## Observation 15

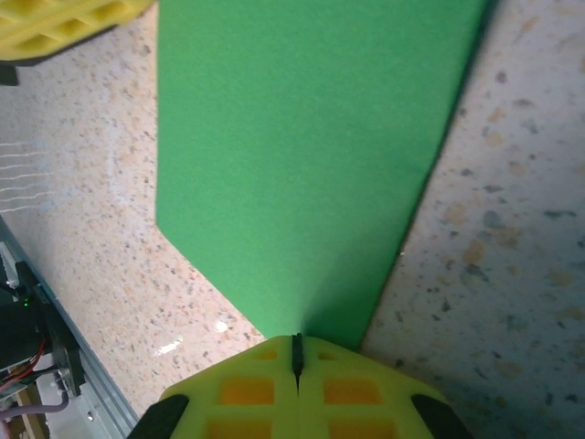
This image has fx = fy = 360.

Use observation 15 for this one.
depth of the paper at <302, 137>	81 millimetres.
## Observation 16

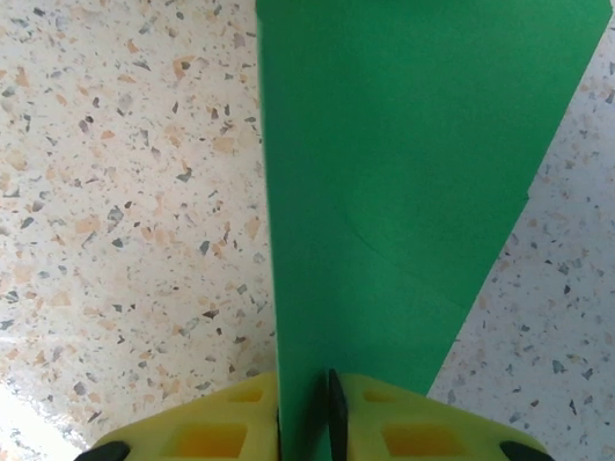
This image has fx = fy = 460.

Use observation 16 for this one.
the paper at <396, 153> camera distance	111 millimetres.
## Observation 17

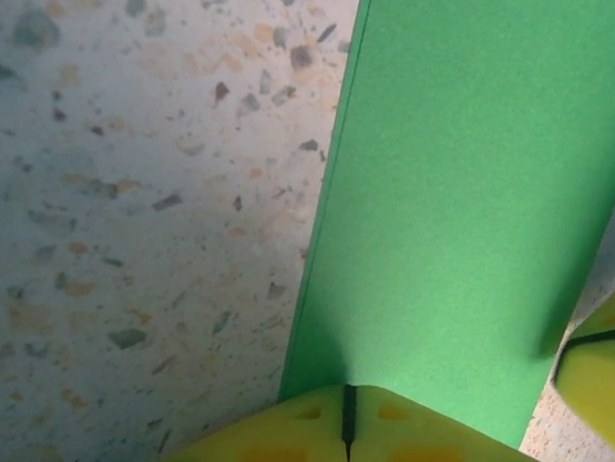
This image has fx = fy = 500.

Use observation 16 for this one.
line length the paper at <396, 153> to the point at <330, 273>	34 millimetres.
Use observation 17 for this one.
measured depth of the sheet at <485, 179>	97 millimetres.
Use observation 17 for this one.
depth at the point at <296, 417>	77 millimetres.
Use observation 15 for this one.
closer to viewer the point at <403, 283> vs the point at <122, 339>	The point at <403, 283>.
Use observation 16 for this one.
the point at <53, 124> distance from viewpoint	99 millimetres.
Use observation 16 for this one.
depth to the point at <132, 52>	103 millimetres.
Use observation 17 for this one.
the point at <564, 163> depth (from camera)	115 millimetres.
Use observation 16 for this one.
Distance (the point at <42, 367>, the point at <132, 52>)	73 millimetres.
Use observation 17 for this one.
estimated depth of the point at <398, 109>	76 millimetres.
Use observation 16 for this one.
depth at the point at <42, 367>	97 millimetres.
